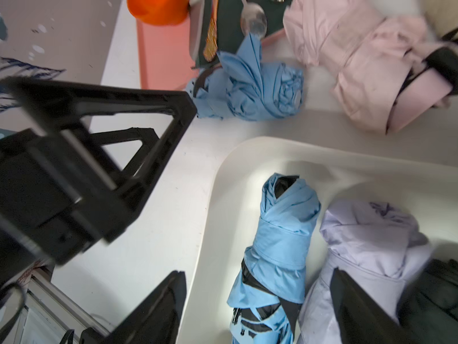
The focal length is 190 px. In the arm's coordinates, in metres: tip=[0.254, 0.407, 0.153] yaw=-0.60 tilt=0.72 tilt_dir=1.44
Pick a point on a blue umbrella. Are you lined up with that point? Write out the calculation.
Blue umbrella: at (267, 293)
Going straight down, the gripper lands at: (291, 246)
Offset right in the image ~ -0.020 m
Offset up in the image ~ -0.036 m
Image right, in the arm's axes = (cos(yaw), sin(yaw)) = (cos(-0.60), sin(-0.60)) = (0.825, -0.565)
Image up, in the arm's axes = (-sin(yaw), cos(yaw)) = (0.565, 0.825)
Move = offset right * image right + offset up * image up = -0.020 * (0.825, -0.565) + (-0.036) * (0.565, 0.825) = (-0.037, -0.018) m
Goal = tip + move = (0.254, 0.407) + (-0.037, -0.018) = (0.217, 0.389) m
Length of the move = sqrt((-0.037)**2 + (-0.018)**2) = 0.041 m
Lined up (within 0.02 m)? 0.041 >= 0.02, so no
